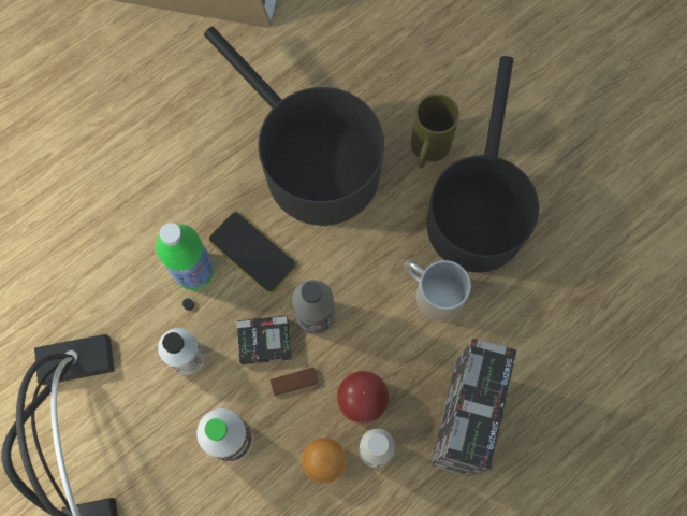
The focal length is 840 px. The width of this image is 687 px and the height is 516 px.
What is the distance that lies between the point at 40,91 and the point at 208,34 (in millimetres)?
352

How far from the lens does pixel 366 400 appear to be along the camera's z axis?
4.115 feet

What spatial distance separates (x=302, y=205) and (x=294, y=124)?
7.43 inches

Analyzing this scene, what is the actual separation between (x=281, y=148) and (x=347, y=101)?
0.486ft

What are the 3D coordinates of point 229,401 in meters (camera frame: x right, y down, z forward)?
(-0.180, 0.226, 1.327)

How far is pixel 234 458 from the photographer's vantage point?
1258 millimetres

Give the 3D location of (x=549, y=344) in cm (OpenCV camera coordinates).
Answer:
(32.9, 13.8, 135.1)

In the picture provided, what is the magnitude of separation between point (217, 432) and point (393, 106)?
2.137 ft

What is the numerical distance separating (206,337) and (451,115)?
539 millimetres

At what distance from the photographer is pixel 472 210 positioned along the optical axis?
1.413 m

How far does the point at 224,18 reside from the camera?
1.518m

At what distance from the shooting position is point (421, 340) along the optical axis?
1.354 meters

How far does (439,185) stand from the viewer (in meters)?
1.368

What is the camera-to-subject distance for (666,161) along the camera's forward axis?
56.72 inches

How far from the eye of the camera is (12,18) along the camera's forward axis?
1.531 metres

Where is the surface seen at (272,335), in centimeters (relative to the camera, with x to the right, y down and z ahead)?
(-11.3, 12.3, 132.8)

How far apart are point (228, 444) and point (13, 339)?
43.4 cm

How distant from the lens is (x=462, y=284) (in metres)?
1.350
